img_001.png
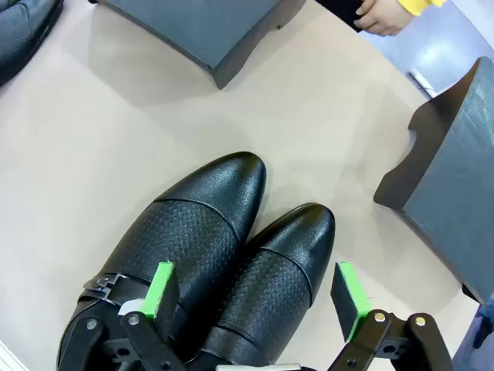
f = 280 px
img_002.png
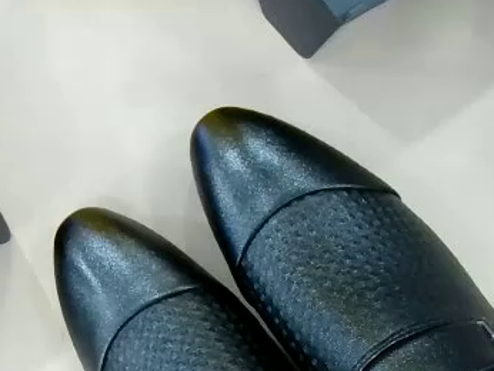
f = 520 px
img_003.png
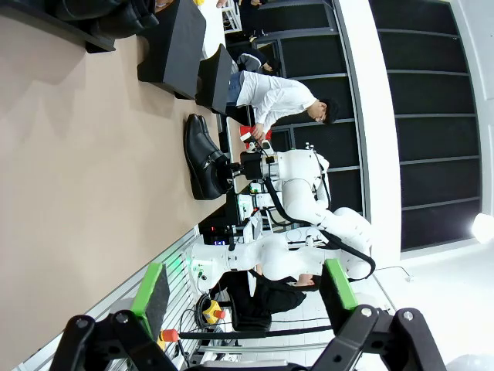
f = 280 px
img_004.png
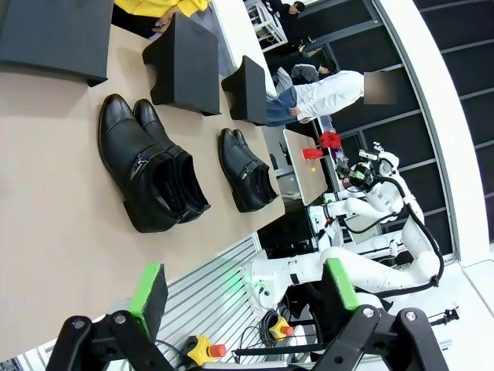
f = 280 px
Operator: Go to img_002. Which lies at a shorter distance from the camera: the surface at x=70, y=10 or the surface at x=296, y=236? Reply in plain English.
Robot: Pretty sure it's the surface at x=296, y=236.
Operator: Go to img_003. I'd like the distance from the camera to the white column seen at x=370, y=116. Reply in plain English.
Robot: Somewhere near 378.8 cm.
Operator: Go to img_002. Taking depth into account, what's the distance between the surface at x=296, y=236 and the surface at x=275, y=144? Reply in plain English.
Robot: About 4.5 cm, straight-line.
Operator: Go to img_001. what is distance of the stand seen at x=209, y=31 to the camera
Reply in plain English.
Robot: It's about 21.4 cm away.
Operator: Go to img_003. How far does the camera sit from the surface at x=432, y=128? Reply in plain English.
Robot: Somewhere near 364.2 cm.
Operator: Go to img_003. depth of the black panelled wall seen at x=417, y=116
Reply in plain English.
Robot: 365.6 cm or so.
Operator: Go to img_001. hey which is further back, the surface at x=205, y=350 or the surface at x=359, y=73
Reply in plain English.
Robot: The surface at x=359, y=73 is further.
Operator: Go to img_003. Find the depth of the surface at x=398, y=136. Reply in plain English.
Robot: Looks like 378.7 cm.
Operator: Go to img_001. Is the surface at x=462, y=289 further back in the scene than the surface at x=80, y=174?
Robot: yes
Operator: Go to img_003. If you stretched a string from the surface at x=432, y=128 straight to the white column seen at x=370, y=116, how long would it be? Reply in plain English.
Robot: I'd say 108.6 cm.
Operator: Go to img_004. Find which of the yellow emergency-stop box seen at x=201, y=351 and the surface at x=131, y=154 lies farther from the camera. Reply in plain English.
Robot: The yellow emergency-stop box seen at x=201, y=351 sits farther back.
